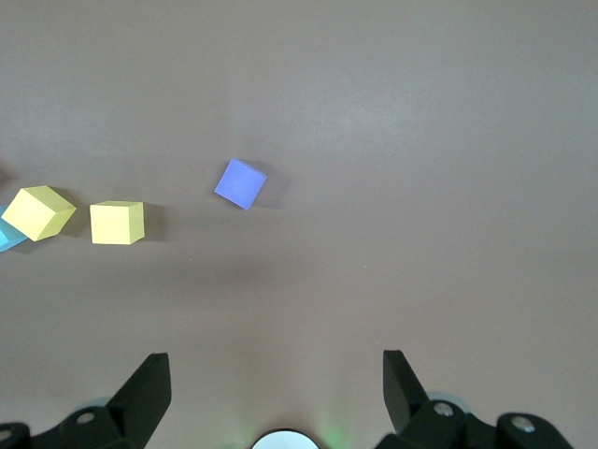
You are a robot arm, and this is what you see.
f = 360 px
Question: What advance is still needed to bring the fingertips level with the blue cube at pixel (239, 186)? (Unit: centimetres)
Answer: 40.8 cm

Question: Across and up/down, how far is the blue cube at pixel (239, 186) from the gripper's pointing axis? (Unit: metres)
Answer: 0.081 m left / 0.074 m up

